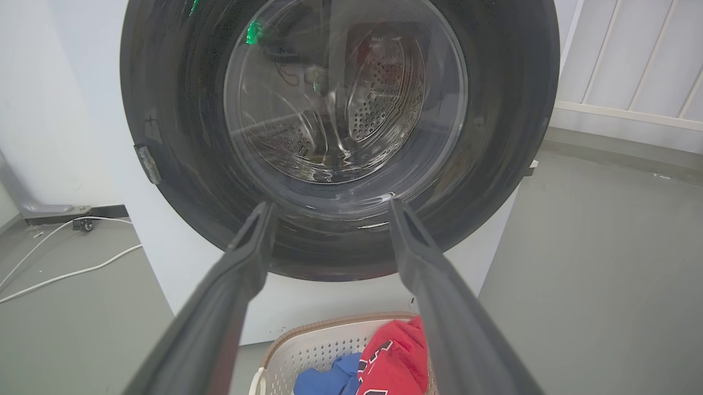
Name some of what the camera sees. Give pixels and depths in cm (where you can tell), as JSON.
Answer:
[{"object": "door", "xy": [175, 105], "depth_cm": 30.1}, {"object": "white cable", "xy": [66, 276]}]

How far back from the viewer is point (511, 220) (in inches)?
38.84

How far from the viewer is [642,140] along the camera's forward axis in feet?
4.231

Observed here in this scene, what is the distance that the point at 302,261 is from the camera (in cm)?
41.3

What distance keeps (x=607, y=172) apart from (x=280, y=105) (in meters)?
1.594

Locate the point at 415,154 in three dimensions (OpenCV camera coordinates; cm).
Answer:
(10.0, -6.8, 44.4)

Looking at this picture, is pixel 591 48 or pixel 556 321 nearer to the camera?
pixel 556 321

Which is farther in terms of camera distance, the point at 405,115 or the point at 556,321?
the point at 556,321

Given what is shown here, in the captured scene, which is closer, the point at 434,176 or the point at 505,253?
the point at 434,176

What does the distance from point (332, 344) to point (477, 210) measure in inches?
13.10

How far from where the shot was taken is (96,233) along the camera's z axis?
2.978ft

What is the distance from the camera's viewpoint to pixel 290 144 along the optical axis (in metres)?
0.411

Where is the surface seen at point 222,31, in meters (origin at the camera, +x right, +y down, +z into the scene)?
(-0.137, -0.175, 0.284)

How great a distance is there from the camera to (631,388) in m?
0.523

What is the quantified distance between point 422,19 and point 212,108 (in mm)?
276

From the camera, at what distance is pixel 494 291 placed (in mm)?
734

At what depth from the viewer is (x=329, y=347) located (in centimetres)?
49.7

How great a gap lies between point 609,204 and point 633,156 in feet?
1.693
